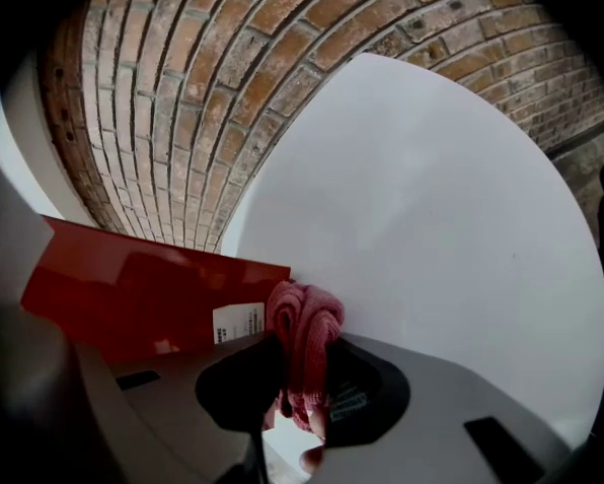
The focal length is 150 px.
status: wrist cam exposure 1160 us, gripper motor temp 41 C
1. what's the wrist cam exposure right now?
1160 us
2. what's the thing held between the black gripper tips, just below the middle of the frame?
It's a folded, reddish-pink cloth that looks like a towel.
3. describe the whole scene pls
This is a wide-angle, fisheye-style view with dark corners, looking past a gripper that has a reddish-pink cloth in its black fingertips. A big smooth white surface fills much of the right side, and a glossy red panel with a white label sits on the left. A brick wall curves across the top because of the lens distortion.
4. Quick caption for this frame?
A gripper with black fingertips holds a reddish-pink cloth in front of a smooth white surface, with a red panel to the left and brick above.
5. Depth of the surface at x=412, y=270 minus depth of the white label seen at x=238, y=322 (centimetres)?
-2.5 centimetres
